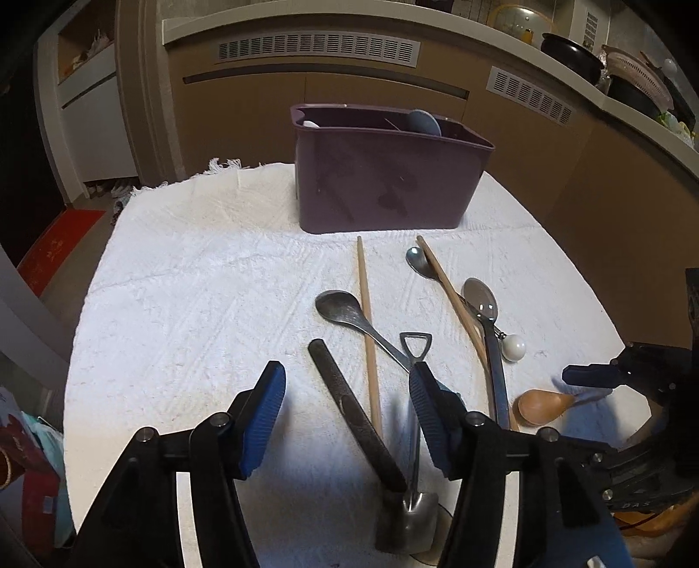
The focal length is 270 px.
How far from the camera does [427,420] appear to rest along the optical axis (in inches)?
3.56

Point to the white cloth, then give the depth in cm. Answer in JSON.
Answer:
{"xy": [197, 306], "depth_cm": 18.7}

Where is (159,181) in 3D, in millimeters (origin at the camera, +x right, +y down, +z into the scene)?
(-700, -431, 747)

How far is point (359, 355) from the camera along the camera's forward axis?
0.179 meters

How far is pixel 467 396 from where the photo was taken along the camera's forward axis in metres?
0.166

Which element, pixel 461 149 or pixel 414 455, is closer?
pixel 414 455

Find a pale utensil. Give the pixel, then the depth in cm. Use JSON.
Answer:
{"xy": [424, 122], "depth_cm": 17.9}

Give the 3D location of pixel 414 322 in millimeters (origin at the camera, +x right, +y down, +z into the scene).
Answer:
(50, 19, 200)

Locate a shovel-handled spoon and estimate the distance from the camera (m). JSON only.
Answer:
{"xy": [415, 345], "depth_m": 0.188}

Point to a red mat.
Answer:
(61, 245)

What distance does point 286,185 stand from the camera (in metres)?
0.299

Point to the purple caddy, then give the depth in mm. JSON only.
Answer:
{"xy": [389, 175], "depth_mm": 211}

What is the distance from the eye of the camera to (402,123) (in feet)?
0.782

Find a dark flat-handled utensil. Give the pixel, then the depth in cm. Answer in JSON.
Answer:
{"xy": [354, 420], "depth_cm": 15.0}

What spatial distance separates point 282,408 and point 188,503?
90mm

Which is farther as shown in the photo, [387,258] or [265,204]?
[265,204]

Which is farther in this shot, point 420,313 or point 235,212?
point 235,212

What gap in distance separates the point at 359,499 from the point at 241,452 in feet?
0.316

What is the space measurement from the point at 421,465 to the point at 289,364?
0.349 ft

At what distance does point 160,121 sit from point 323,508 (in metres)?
1.072

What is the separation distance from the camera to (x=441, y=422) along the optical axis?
0.077 meters

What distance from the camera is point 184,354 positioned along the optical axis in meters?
0.163

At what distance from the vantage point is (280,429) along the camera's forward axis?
143 mm
